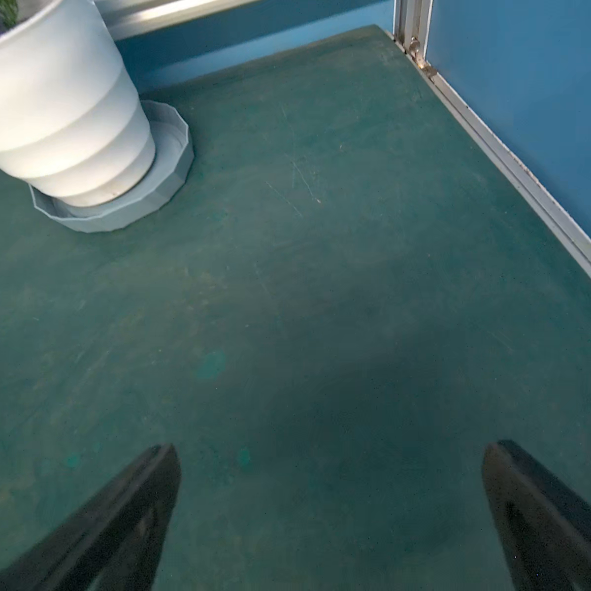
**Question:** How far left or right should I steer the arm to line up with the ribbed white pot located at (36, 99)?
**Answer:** 17.6 centimetres left.

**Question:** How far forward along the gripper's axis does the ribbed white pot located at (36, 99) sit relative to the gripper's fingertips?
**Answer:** Around 16.0 centimetres.

